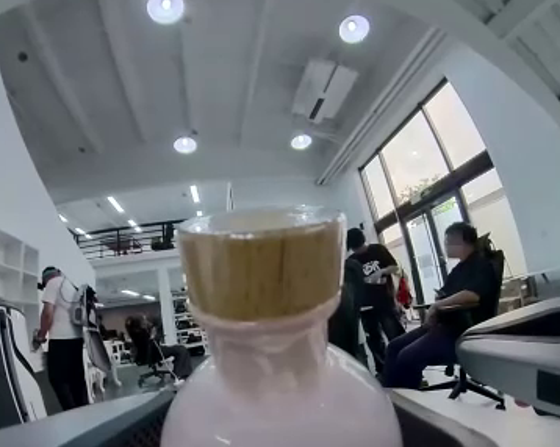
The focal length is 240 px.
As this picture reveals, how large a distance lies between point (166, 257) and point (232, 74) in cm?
453.5

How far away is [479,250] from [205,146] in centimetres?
685.9

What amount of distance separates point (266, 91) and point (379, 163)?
3.417 m

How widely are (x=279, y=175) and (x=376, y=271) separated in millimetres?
5765

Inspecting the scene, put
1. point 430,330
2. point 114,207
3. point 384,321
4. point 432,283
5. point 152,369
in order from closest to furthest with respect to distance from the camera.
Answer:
1. point 430,330
2. point 384,321
3. point 152,369
4. point 432,283
5. point 114,207

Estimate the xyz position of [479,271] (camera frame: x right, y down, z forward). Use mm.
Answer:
(1250, 237, 1207)

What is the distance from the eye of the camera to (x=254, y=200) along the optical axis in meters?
7.359

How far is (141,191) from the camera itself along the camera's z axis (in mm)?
6420

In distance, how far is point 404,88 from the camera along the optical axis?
4597 mm

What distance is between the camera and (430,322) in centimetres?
129.7

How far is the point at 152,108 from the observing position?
210.83 inches

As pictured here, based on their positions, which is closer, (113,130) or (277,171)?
(113,130)

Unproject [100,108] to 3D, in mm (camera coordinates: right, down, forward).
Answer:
(-4130, -2920, 4755)

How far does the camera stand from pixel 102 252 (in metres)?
5.431

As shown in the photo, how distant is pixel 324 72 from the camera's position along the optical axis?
4.746 m

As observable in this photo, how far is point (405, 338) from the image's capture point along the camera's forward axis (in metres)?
1.468

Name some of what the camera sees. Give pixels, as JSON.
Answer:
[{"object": "wooden cap", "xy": [260, 266]}]

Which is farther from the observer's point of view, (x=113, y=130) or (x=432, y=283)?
(x=113, y=130)
